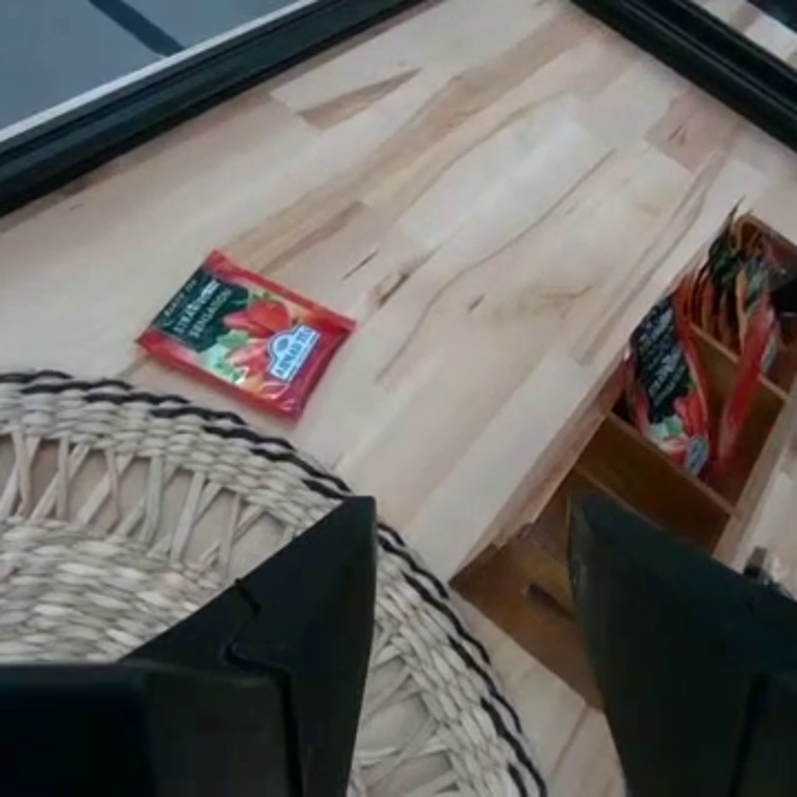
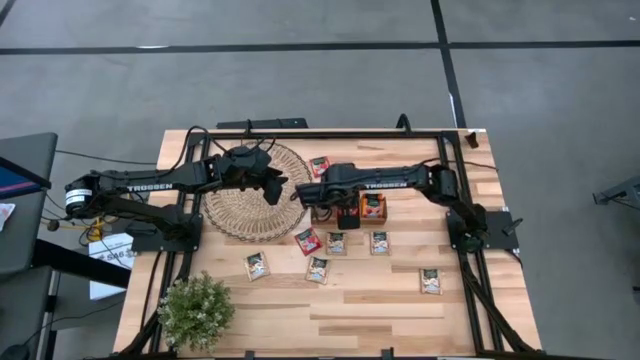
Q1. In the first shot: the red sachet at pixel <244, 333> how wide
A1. 7.4 cm

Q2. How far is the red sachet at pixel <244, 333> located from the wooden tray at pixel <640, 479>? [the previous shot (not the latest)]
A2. 18.2 cm

